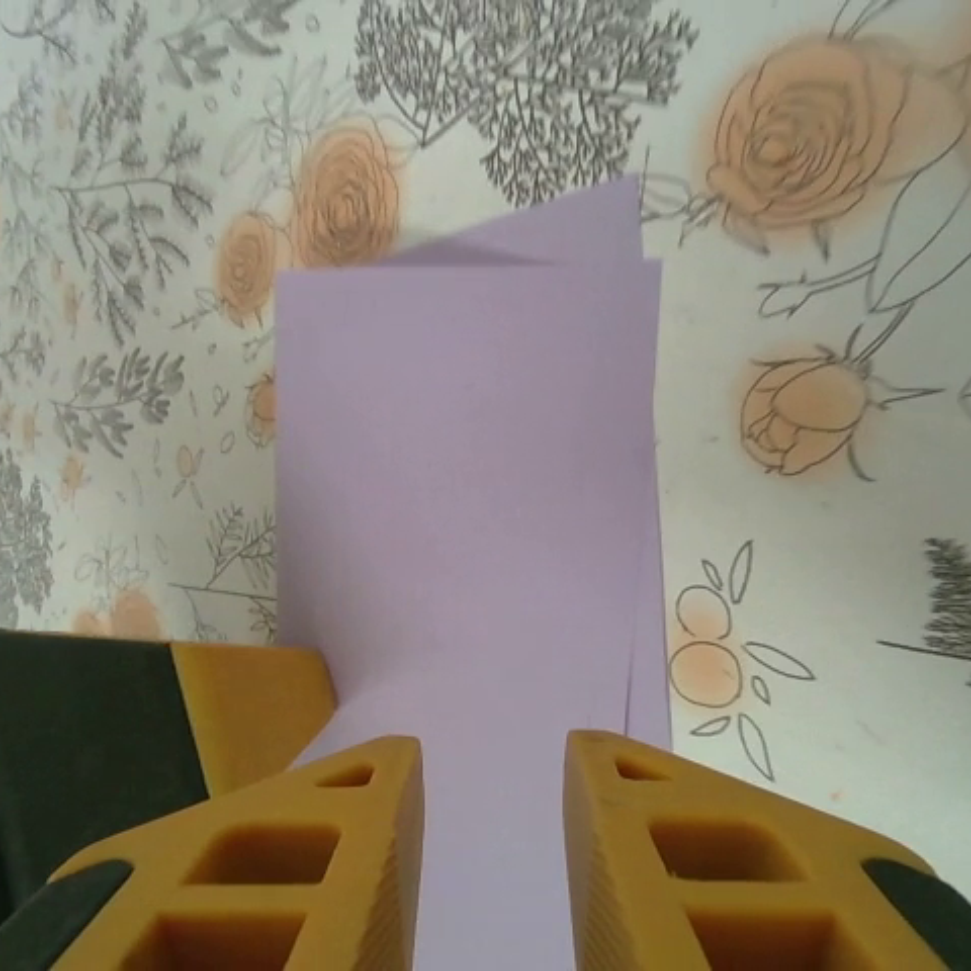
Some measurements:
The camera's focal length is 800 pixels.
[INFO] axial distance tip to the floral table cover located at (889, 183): 45 mm.
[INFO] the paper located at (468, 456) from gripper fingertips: 79 mm.
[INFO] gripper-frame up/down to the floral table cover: Up 61 mm.
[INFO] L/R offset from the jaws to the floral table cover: Right 53 mm.
